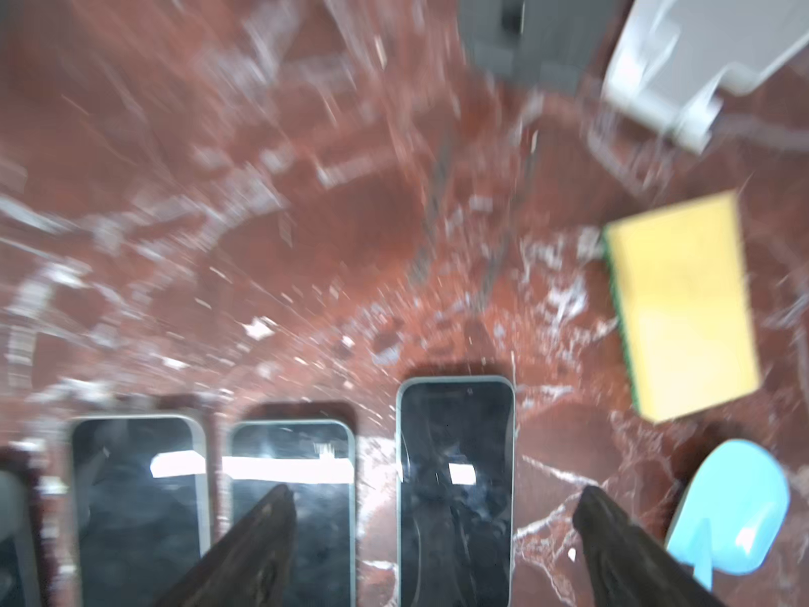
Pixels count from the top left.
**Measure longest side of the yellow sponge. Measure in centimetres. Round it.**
11 centimeters

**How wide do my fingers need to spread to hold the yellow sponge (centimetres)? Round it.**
8 centimeters

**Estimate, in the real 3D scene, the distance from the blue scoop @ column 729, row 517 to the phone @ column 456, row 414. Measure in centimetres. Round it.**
19 centimeters

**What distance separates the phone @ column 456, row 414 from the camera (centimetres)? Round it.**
22 centimeters

